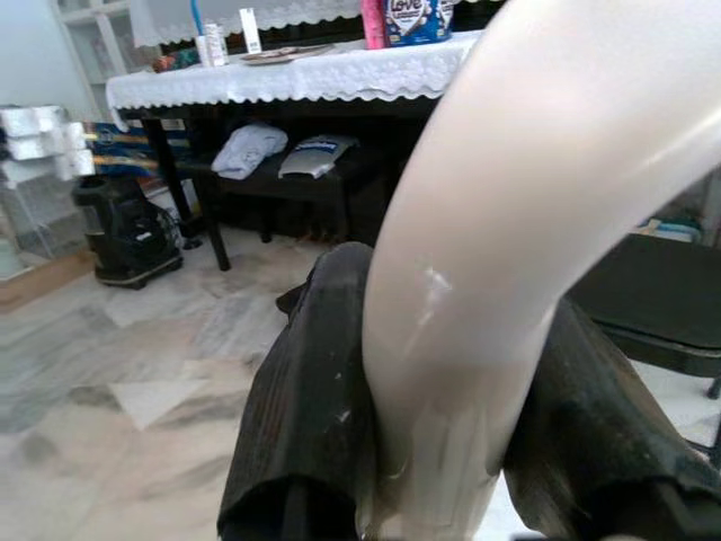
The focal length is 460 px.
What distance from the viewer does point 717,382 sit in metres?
1.024

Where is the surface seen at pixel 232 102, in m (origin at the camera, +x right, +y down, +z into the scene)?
(-0.412, -0.526, 1.445)

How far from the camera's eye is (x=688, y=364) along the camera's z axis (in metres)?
0.660

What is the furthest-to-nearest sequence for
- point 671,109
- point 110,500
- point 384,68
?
point 384,68 → point 110,500 → point 671,109

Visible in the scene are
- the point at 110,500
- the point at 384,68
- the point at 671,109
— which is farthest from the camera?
the point at 384,68

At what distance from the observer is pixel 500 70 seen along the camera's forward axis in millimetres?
66

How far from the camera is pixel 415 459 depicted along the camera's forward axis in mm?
65

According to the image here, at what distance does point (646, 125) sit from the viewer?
6.1 cm

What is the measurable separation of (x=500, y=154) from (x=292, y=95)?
1.349 meters

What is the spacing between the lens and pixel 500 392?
0.197 ft

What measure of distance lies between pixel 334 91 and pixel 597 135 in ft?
4.155

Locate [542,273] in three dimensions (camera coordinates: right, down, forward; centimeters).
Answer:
(2.7, 0.1, 6.7)

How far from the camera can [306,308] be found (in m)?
0.066

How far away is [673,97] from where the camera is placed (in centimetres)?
6.1

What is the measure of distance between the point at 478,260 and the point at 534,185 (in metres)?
0.013

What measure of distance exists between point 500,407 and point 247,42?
1548 millimetres

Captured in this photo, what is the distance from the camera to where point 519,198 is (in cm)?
6.4

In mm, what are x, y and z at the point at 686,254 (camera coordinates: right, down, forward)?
(634, -24, 880)

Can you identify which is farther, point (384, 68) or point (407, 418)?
point (384, 68)

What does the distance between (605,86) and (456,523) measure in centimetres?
7.2

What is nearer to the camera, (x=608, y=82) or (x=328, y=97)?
(x=608, y=82)

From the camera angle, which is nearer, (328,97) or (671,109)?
(671,109)

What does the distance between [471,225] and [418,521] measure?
0.049 m
